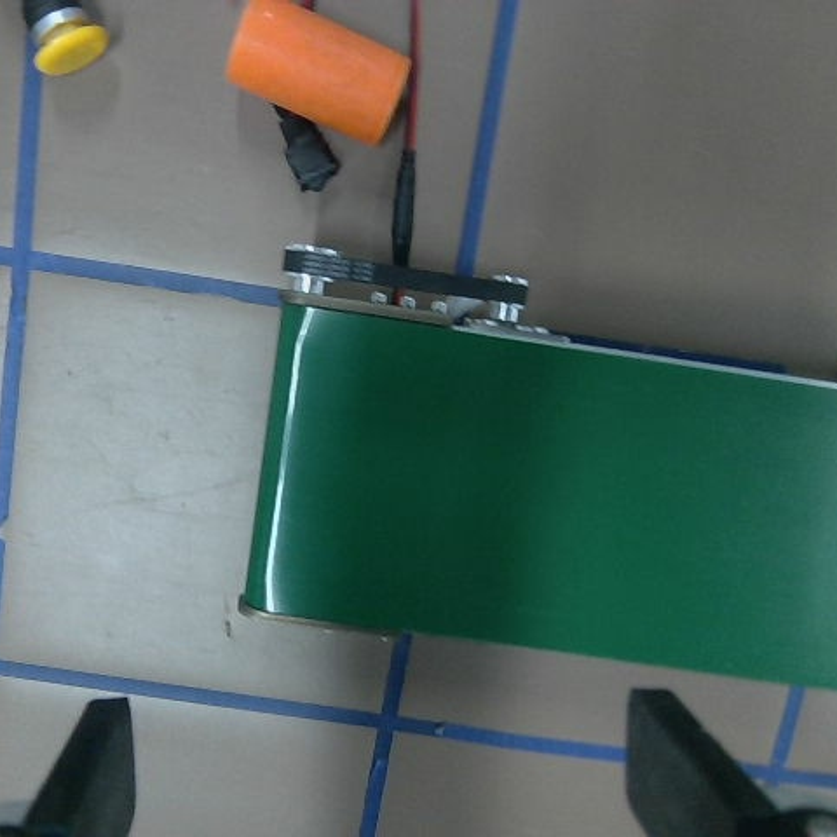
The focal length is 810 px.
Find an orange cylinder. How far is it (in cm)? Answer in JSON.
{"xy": [295, 60], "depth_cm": 38.2}
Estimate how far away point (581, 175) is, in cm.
43.3
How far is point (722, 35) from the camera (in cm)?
42.2
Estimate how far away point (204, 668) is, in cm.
48.3
